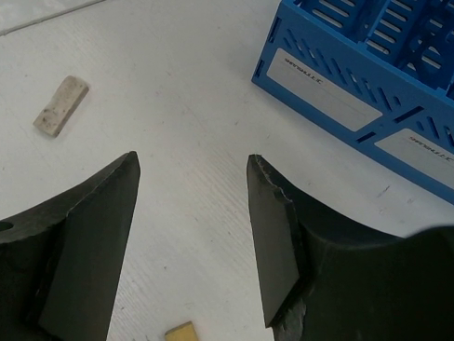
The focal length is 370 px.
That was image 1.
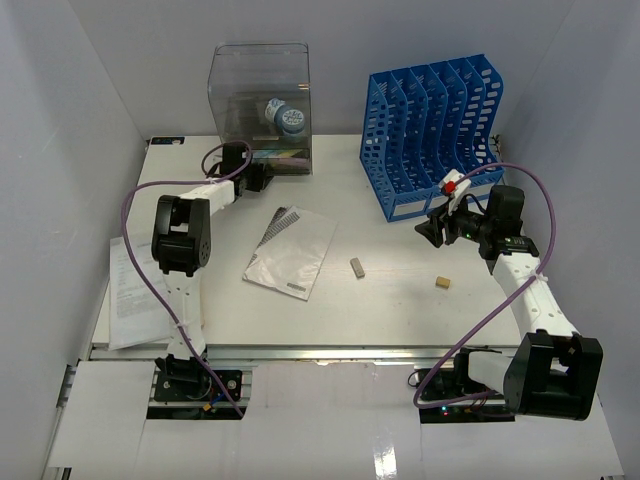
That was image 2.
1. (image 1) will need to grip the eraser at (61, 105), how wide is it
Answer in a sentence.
I'd say 0.023 metres.
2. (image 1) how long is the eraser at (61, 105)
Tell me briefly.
close to 0.057 metres
